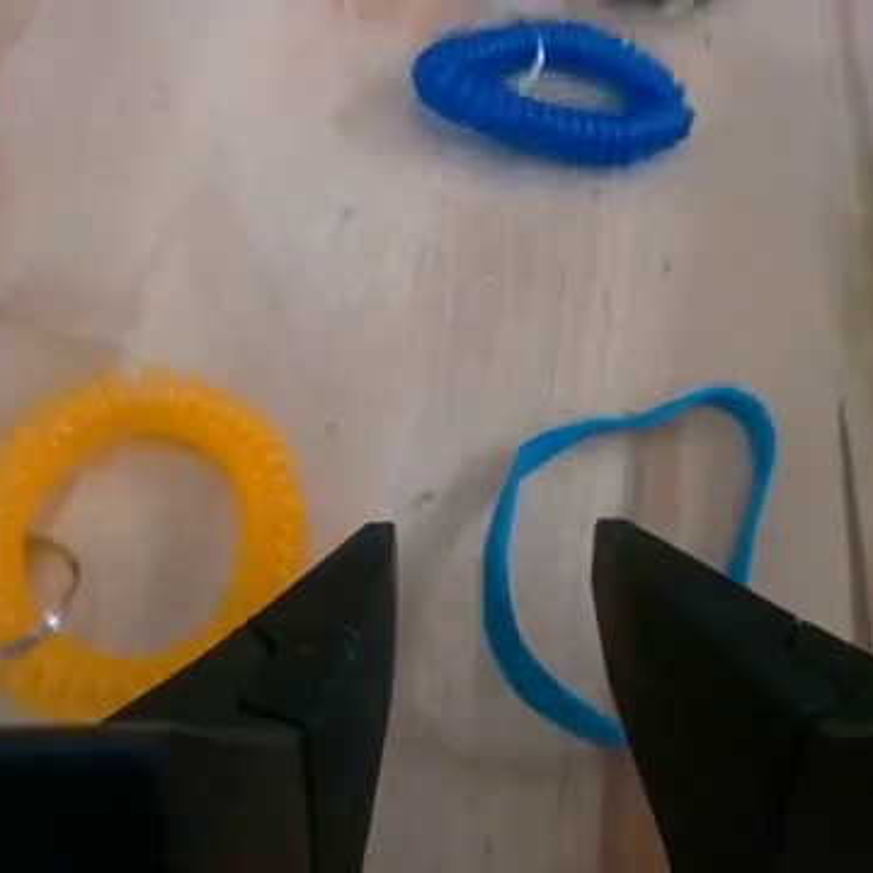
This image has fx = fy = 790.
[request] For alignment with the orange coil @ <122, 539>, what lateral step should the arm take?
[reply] 2 inches to the left to line up with the orange coil @ <122, 539>.
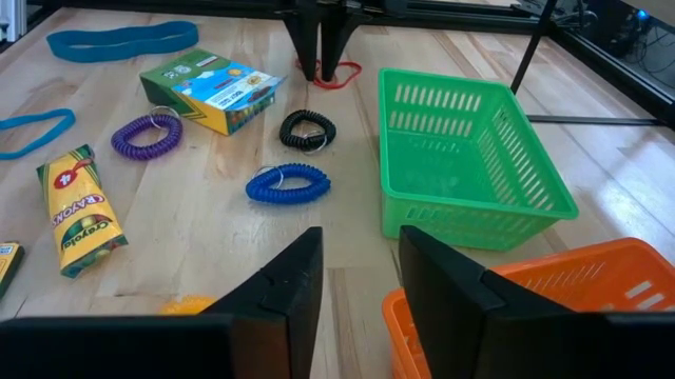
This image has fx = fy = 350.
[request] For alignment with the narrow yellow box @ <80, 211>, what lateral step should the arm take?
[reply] 6 inches to the left to line up with the narrow yellow box @ <80, 211>.
